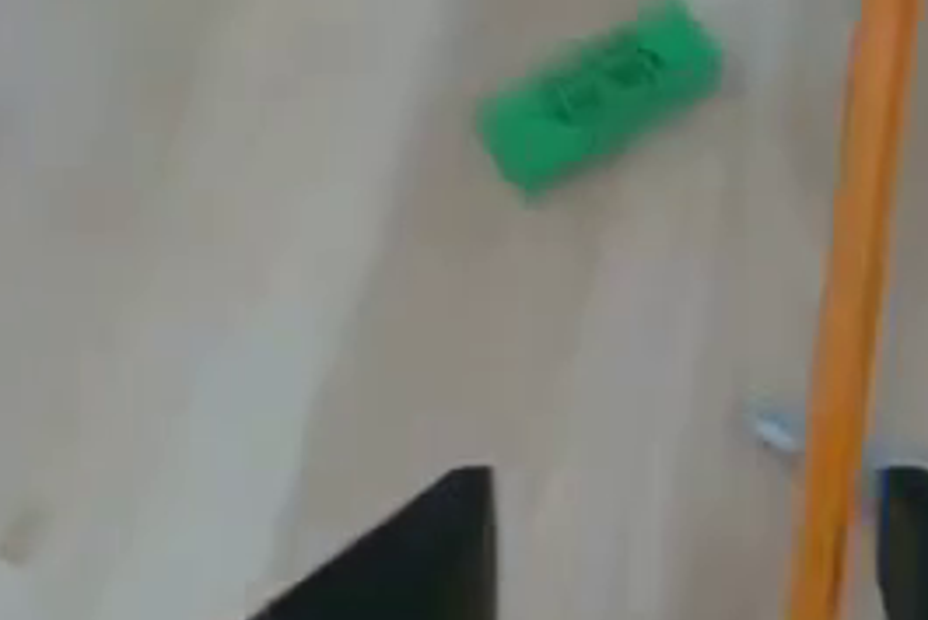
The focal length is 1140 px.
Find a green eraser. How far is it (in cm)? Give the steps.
Pixel: (562, 120)
Edge pixels: (493, 160), (704, 35)
Apparent span = √((704 − 493)² + (160 − 35)²) = 245 px
Physical span ≈ 4.9 cm
Distance from the camera = focal length × physical span / apparent span = 1140 × 4.9 / 245 = 22.8 cm
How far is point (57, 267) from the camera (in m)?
0.238
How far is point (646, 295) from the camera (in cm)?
22.0
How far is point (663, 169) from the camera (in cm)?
22.7
